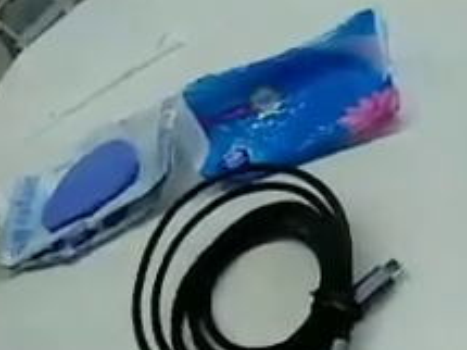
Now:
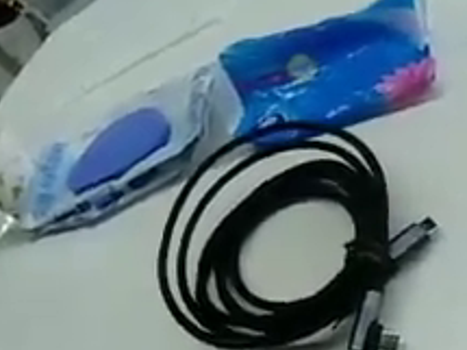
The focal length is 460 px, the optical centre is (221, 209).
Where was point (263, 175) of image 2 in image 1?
[231, 216]
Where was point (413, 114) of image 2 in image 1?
[378, 146]
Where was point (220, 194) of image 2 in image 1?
[190, 236]
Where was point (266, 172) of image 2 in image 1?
[233, 214]
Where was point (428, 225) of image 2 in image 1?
[393, 266]
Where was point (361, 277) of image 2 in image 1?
[327, 325]
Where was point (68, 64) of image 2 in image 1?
[38, 87]
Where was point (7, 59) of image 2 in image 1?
out of view
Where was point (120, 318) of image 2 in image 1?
out of view
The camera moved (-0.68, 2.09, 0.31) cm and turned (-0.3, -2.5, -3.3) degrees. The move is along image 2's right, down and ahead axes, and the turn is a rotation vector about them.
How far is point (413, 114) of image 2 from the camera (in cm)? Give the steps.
In image 1: (378, 146)
Lens distortion: too large to triangulate
Estimated depth ≈ 22.1 cm
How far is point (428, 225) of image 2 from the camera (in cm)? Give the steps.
In image 1: (393, 266)
Lens distortion: too large to triangulate
Estimated depth ≈ 17.4 cm
